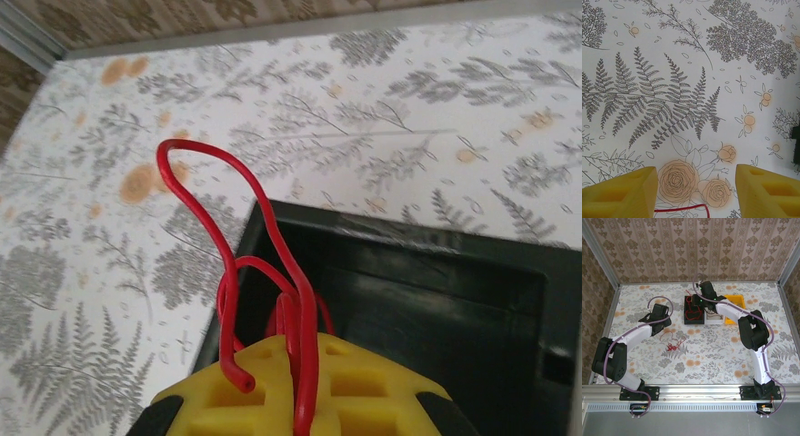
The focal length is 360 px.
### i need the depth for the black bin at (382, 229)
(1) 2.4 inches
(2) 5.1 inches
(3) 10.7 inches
2

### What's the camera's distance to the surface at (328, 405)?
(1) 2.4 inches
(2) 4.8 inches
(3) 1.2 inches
1

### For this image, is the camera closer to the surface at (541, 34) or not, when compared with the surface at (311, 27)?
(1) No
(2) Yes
2

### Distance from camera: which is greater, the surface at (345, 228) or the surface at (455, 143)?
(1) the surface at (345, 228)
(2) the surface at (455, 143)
2

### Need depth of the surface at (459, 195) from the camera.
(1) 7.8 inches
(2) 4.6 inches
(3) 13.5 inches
1

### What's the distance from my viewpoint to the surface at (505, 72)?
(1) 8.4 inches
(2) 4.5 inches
1

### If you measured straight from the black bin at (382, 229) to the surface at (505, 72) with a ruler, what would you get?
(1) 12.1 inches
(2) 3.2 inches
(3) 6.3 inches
3

